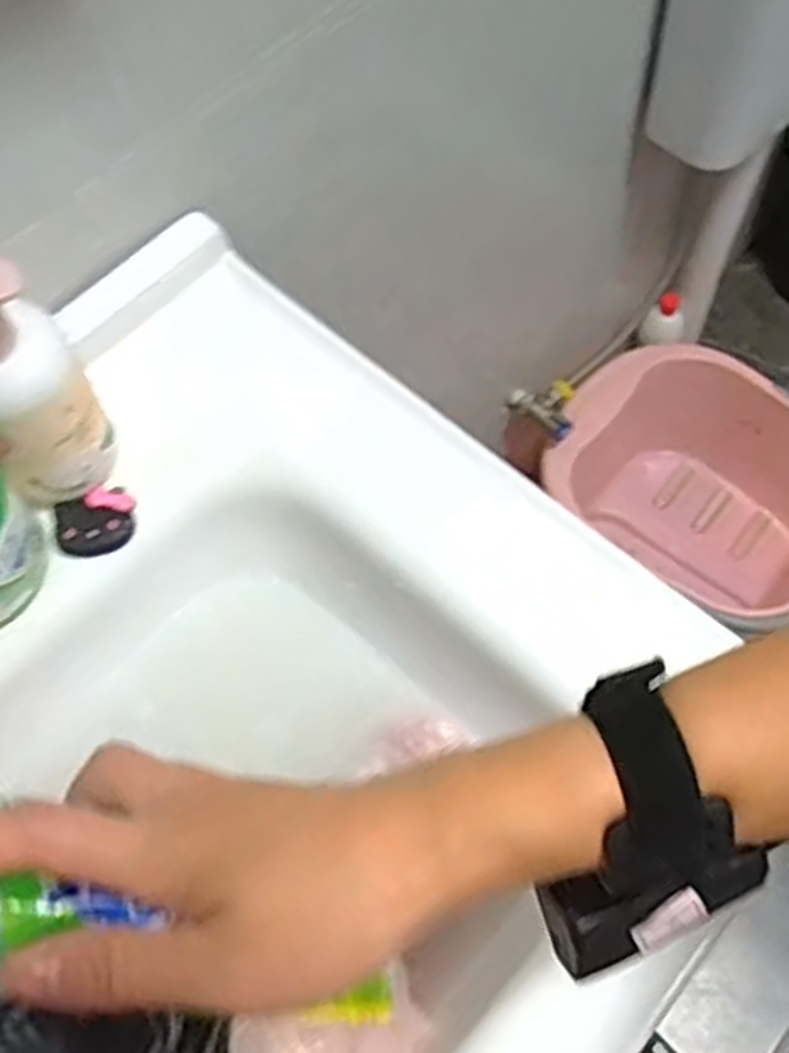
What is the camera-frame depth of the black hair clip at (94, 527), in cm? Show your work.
Edges: (53, 522), (136, 522)
Real size across the line of sight ≈ 4.4 cm
Size in pixels = 136 − 53 = 83 px
Focal length ≈ 1040 px
Depth = focal length × real size ÷ size in pixels = 1040 × 4.4 ÷ 83 = 55.1 cm
